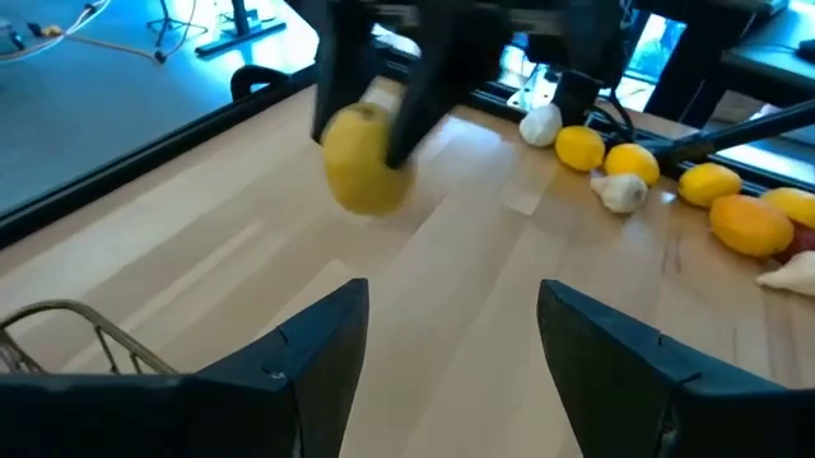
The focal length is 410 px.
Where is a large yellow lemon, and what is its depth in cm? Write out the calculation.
Location: (369, 186)
Endpoints: (341, 111), (388, 212)
Apparent size = sqrt((388 - 341)^2 + (212 - 111)^2) = 111 px
True size ≈ 5.9 cm
Distance = focal length * true size / apparent size = 410 * 5.9 / 111 = 21.8 cm
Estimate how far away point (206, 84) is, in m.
2.269
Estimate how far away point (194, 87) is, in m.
2.235
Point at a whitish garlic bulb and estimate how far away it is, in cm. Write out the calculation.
Location: (620, 190)
Endpoints: (618, 174), (618, 213)
Apparent size = 213 - 174 = 39 px
True size ≈ 4.3 cm
Distance = focal length * true size / apparent size = 410 * 4.3 / 39 = 45.2 cm
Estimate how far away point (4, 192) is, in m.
1.556
